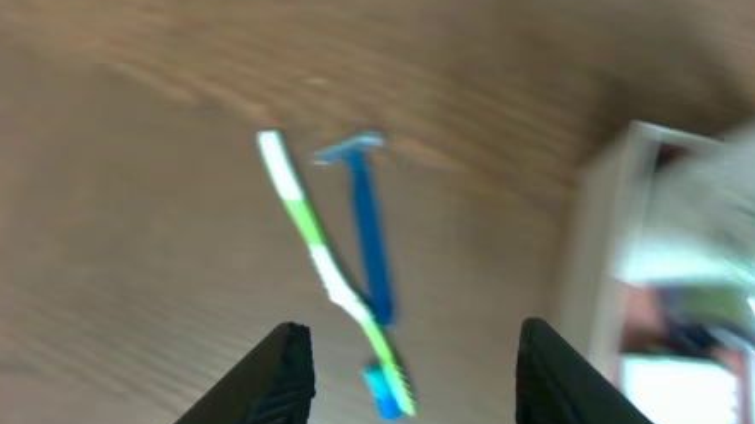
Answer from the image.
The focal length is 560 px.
hmm, the green toothbrush... left of my hand or right?
Answer: Left, judging by the image.
gripper pushed 0.1 metres where it points... still short of the green toothbrush? Answer yes or no.
Answer: yes
